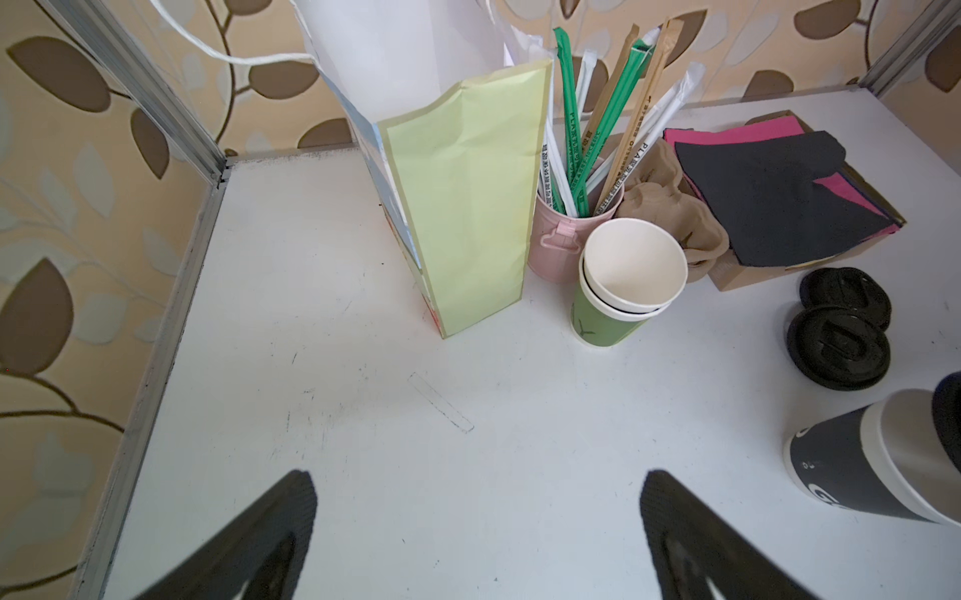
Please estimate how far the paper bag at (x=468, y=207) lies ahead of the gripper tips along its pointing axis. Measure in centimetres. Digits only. 19.0
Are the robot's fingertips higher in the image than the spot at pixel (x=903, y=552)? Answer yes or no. yes
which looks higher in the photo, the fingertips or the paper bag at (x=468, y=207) the paper bag at (x=468, y=207)
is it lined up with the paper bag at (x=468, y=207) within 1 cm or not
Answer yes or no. no
